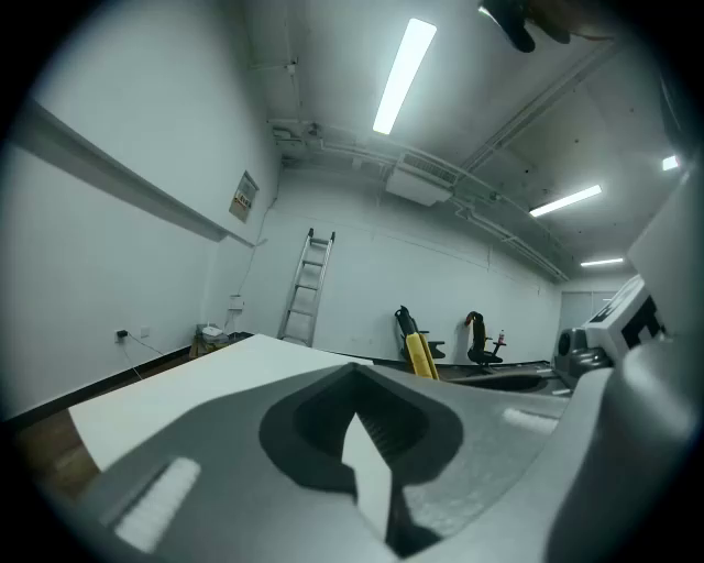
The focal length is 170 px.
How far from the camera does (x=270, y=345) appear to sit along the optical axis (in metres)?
0.71

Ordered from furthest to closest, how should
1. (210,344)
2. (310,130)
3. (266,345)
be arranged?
(310,130) → (210,344) → (266,345)

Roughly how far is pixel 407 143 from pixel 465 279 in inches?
109.73

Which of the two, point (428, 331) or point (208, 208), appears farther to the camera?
point (428, 331)

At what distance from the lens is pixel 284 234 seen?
2796mm

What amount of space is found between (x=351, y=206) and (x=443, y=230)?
194.1 centimetres

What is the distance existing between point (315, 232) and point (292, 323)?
5.328ft

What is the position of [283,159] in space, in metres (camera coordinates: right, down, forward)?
(-1.428, -2.473, 2.782)

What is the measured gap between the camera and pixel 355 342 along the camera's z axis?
105.99 inches

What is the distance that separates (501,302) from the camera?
3055 millimetres

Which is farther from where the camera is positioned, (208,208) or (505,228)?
(505,228)

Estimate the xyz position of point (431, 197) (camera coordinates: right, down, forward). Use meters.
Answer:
(1.451, -1.566, 2.727)

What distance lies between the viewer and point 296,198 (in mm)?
2906

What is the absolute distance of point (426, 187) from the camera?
8.265 feet

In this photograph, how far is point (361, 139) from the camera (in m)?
2.19

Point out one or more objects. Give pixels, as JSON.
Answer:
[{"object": "knife", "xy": [419, 353]}]

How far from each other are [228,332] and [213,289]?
752 millimetres

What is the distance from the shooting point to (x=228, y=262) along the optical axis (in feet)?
7.03
